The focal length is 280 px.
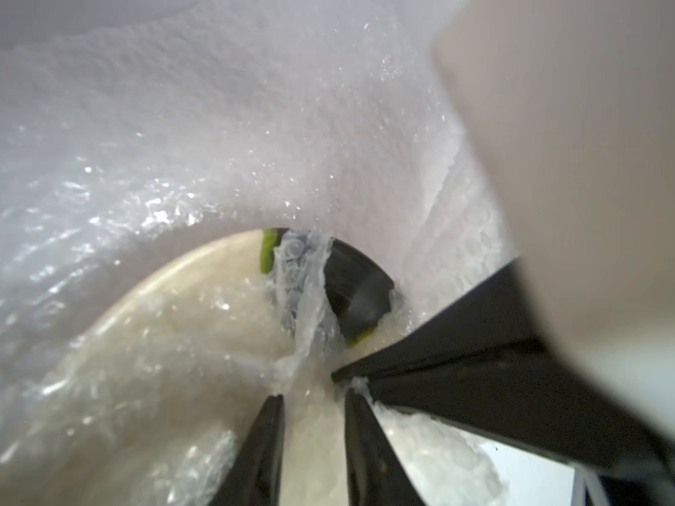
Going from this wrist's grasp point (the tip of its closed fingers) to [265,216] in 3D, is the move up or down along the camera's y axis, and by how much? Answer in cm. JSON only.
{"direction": "up", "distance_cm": 6.3}

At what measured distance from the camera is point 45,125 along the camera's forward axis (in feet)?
0.23

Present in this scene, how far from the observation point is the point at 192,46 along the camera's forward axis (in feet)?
0.34

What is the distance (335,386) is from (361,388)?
0.02m

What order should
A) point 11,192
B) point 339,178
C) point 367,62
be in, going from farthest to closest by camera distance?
point 367,62 > point 339,178 > point 11,192

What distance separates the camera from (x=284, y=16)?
0.14 m

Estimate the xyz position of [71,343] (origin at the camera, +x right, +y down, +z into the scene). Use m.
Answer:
(-0.069, 0.022, 0.068)

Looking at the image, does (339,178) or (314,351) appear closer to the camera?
(314,351)

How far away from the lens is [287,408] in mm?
99

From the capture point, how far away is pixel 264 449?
70 mm

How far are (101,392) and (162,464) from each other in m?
0.03

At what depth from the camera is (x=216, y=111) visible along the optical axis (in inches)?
4.12

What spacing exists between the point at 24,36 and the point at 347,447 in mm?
147

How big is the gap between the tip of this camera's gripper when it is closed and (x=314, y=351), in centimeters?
1.9

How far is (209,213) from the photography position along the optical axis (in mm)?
97

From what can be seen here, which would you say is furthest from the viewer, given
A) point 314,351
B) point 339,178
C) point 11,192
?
point 339,178

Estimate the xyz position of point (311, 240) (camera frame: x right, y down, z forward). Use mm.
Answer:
(-11, -5, 114)

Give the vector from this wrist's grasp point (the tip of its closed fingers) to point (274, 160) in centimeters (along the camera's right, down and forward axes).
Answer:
(-1.9, -8.6, 2.3)

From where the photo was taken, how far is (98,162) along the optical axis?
7.7 cm

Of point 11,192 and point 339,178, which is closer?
point 11,192

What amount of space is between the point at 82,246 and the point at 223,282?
4.0 cm

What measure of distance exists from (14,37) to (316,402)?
0.457ft

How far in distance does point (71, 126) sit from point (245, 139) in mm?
54

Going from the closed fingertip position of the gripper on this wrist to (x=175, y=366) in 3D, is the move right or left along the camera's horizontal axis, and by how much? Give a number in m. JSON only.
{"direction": "left", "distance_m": 0.040}

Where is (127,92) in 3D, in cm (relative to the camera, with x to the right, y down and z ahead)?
(-6.8, -4.9, 8.5)

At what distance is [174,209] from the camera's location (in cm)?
8.9
